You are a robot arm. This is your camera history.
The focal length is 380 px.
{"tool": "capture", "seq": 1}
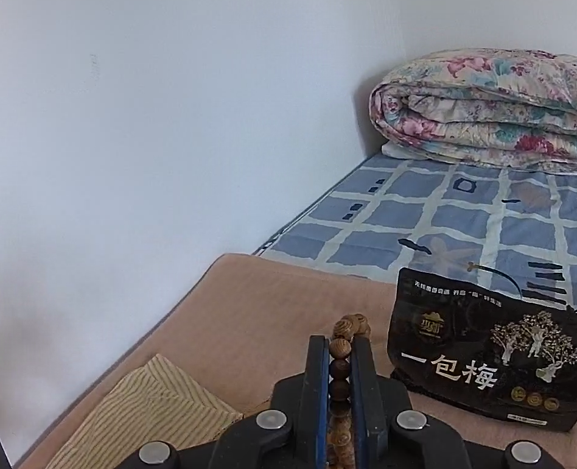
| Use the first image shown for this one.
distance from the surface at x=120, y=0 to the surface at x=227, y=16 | 0.23 m |
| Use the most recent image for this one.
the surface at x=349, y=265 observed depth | 0.67 m |
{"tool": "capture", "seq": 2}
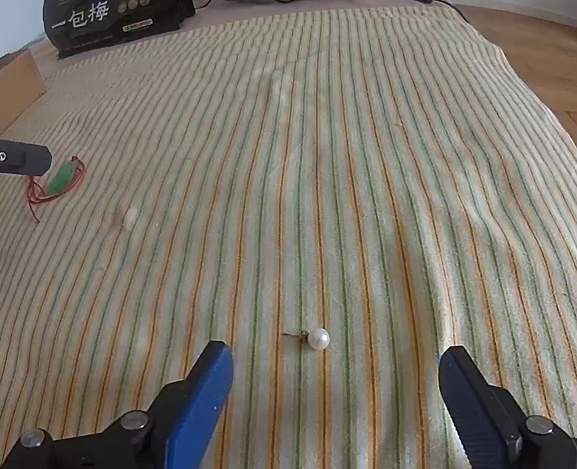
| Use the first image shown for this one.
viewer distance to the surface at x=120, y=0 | 0.44 m |
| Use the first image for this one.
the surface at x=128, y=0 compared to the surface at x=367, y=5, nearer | the surface at x=128, y=0 |
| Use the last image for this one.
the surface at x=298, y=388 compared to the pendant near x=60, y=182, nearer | the surface at x=298, y=388 |
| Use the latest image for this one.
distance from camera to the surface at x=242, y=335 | 0.15 m |
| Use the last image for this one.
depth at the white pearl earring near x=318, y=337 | 0.14 m |
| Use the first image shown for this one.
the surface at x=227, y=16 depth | 0.62 m |
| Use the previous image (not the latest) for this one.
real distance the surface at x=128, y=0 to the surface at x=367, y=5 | 0.86 m |
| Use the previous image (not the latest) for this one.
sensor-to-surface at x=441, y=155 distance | 1.01 m |
